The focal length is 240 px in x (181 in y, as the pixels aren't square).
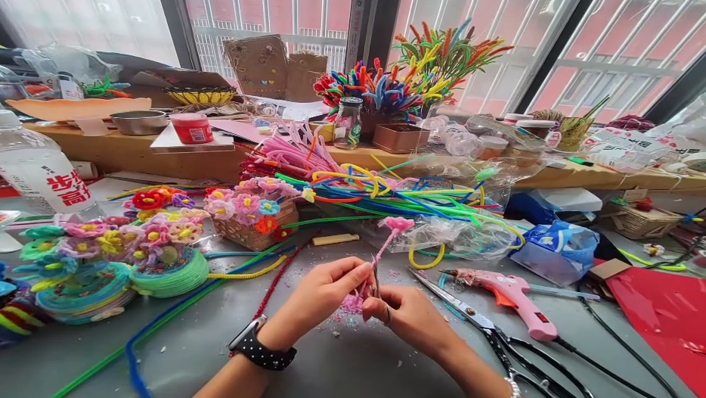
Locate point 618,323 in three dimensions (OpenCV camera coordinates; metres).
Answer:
(0.362, 0.226, 0.341)

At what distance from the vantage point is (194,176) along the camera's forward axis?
58.3 cm

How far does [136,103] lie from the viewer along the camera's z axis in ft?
1.731

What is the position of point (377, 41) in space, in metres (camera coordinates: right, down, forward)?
(0.086, -0.743, 0.858)

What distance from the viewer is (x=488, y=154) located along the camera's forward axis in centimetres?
54.7

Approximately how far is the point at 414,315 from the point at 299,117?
29.26 inches

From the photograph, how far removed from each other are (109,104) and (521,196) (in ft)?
3.161

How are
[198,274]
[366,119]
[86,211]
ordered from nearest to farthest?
1. [198,274]
2. [86,211]
3. [366,119]

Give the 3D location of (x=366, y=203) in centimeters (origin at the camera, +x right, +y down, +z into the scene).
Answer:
(2.2, 1.1, 40.4)

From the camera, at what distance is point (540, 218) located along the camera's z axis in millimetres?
571

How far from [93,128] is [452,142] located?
751mm

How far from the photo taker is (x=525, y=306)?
0.321m

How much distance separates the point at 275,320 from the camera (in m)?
0.199

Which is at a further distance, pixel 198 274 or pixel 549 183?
pixel 549 183

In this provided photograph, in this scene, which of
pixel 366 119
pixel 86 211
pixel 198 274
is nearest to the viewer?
pixel 198 274

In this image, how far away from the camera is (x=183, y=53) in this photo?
2.809ft

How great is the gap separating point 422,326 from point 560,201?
21.53 inches

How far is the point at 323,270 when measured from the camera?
0.757 ft

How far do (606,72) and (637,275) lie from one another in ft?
4.023

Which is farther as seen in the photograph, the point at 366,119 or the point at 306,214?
the point at 366,119

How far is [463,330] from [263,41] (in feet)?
4.033

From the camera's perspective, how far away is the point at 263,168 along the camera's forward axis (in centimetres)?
40.9

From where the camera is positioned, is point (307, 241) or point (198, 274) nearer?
point (198, 274)
